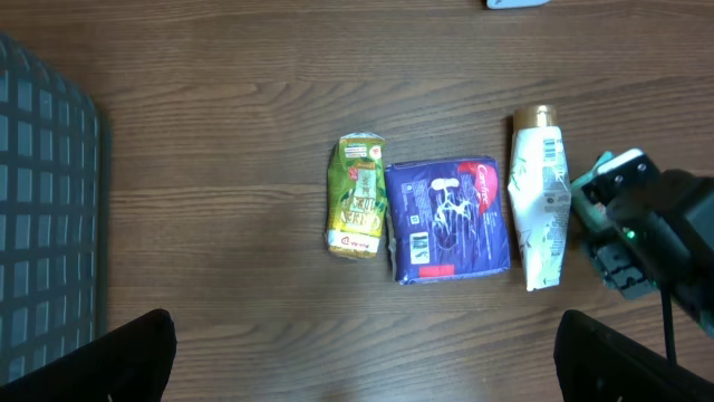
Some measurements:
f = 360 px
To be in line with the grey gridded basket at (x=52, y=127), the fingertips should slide 26.5 centimeters to the left.
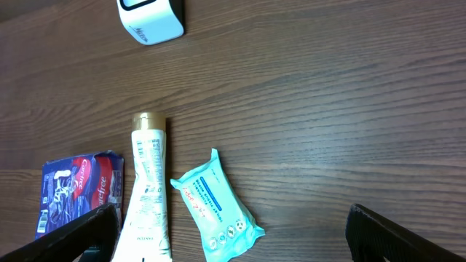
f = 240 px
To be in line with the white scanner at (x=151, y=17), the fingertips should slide 12.2 centimeters to the left.
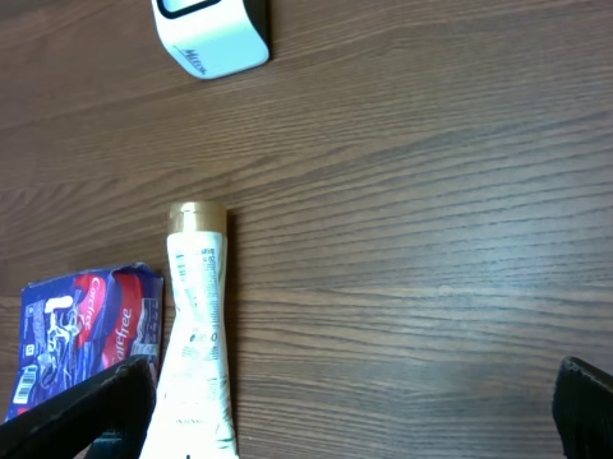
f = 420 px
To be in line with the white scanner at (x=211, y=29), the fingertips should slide 12.2 centimeters to the left.
